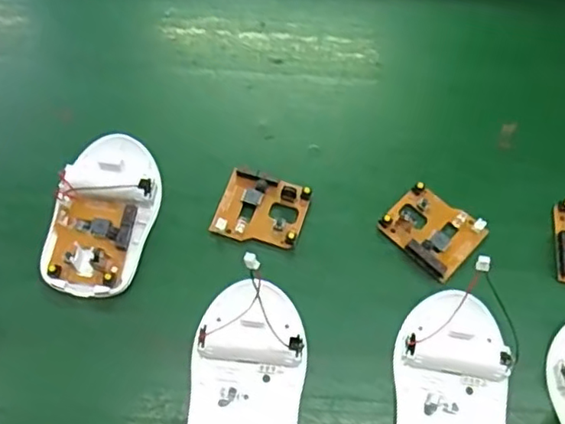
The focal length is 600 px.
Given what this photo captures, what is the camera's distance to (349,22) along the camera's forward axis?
0.425 m

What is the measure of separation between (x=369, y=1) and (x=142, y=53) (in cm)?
16.7

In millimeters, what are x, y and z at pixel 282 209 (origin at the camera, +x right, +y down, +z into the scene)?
(0, -2, 355)

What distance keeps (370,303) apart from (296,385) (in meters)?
0.062

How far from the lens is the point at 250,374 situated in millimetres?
311

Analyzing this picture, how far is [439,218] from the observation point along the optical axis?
1.169ft

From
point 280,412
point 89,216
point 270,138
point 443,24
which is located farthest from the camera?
point 443,24

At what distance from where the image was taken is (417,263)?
0.343 meters

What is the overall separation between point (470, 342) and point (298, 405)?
9.5cm

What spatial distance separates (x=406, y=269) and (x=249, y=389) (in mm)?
111

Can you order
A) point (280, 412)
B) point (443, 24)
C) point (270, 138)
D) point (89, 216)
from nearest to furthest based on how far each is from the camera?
point (280, 412) → point (89, 216) → point (270, 138) → point (443, 24)

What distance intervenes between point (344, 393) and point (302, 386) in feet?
0.073

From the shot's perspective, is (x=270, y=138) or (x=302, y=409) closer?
(x=302, y=409)

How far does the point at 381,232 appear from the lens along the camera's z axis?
0.351 meters

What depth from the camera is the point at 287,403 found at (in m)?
0.306

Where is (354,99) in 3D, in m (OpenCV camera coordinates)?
(0.048, -0.074, 0.398)

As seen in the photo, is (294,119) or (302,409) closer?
(302,409)

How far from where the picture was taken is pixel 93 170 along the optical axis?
0.343 m

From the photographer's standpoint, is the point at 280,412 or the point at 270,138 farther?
the point at 270,138

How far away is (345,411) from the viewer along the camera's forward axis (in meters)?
0.307

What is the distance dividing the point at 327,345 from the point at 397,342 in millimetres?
37

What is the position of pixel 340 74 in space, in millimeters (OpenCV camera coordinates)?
(39, -93, 406)

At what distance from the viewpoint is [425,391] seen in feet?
1.022
